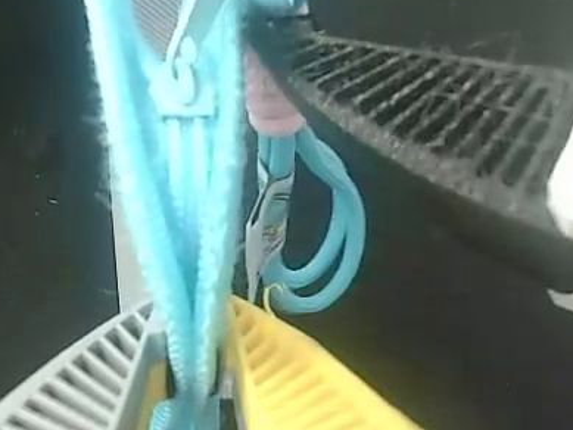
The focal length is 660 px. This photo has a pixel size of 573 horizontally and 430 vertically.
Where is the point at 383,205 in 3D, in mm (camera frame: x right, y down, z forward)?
(49, -5, 335)

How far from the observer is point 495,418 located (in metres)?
0.272

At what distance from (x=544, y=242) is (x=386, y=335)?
21.3 cm

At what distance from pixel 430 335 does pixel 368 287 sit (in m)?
0.034

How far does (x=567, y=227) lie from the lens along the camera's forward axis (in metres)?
0.083

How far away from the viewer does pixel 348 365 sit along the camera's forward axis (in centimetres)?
28.7

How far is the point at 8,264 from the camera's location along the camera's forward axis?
0.329 meters

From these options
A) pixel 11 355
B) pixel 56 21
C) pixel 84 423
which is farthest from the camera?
pixel 56 21

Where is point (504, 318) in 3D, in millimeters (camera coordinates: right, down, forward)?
(95, 45, 296)

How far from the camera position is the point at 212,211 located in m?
0.120

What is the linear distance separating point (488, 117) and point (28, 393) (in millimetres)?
80

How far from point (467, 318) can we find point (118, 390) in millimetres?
223

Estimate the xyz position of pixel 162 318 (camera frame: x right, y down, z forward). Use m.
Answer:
(-0.022, 0.018, 0.118)

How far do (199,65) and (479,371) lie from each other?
8.13 inches

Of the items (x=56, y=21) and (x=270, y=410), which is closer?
(x=270, y=410)

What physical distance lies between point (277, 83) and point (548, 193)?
0.067m

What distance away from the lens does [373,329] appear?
0.297 meters

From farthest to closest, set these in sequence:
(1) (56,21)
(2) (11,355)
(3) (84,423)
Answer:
(1) (56,21), (2) (11,355), (3) (84,423)

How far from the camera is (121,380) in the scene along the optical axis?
10.4cm

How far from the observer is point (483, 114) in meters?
0.102

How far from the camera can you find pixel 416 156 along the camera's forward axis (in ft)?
0.342

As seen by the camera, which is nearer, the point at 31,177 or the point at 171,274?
the point at 171,274

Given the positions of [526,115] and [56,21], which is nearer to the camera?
[526,115]
